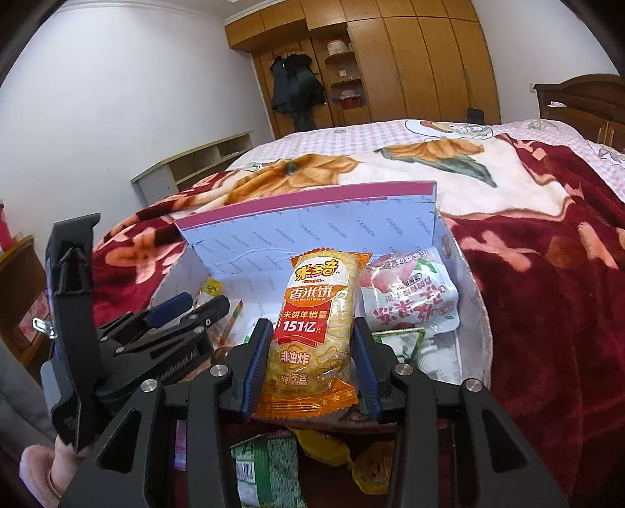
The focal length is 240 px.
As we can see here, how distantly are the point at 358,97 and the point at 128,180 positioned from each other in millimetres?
2571

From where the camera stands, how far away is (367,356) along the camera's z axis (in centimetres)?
8.4

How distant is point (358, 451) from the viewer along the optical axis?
0.118 meters

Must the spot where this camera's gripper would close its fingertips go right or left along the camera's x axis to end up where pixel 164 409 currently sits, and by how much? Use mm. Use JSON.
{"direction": "left", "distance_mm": 49}

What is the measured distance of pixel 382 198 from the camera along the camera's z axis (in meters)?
0.188

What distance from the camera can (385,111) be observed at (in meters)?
2.198

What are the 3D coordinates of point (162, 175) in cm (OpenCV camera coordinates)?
(-91.5, -52.5, 118.2)

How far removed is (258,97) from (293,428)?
359.5 cm

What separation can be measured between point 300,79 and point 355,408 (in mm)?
3333

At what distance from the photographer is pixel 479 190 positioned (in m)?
0.346

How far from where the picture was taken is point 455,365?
13.6cm

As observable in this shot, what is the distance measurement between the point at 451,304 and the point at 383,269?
0.061 meters

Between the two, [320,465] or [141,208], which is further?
[141,208]

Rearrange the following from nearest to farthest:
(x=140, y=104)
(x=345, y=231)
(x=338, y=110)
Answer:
1. (x=345, y=231)
2. (x=140, y=104)
3. (x=338, y=110)

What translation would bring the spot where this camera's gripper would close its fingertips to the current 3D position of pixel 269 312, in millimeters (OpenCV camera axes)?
(-43, 12, 94)

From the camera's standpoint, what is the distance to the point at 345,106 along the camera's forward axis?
2.519 m

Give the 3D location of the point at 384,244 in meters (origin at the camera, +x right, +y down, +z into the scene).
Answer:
(0.068, -0.017, 0.222)

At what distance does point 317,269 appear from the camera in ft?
0.423

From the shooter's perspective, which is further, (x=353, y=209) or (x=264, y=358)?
(x=353, y=209)

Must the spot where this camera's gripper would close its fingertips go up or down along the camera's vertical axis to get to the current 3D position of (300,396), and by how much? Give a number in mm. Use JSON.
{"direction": "down", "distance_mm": 21}

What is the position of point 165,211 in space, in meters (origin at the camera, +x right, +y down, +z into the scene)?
(-0.339, -0.116, 0.466)

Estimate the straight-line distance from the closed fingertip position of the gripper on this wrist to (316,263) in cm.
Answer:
3.6

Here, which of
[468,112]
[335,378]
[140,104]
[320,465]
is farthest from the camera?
[468,112]

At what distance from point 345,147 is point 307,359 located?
2.569 ft

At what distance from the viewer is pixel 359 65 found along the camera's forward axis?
1.932 m

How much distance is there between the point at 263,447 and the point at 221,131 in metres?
2.619
